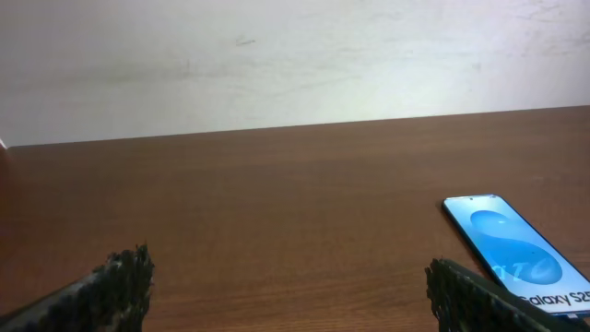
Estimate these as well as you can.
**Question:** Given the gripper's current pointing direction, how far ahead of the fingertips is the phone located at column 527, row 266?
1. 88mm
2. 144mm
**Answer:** 2

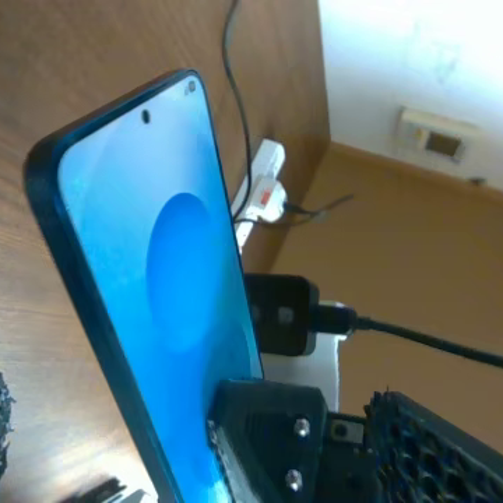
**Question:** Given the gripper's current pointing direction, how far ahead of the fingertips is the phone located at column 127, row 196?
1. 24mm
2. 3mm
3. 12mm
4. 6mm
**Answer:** 1

